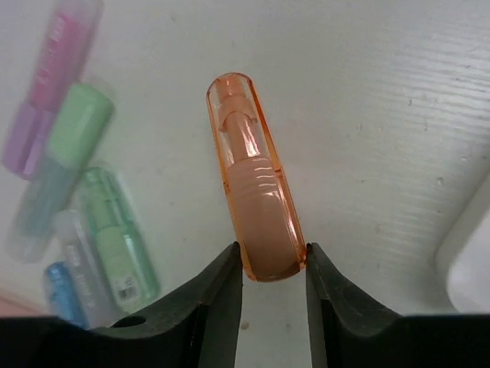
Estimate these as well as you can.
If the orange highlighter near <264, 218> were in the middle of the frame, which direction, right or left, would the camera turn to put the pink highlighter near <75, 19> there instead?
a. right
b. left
b
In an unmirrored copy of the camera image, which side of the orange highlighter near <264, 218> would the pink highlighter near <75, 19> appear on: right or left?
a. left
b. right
a
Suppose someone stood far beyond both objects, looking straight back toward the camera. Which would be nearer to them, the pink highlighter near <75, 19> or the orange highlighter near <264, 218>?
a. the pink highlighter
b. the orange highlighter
a
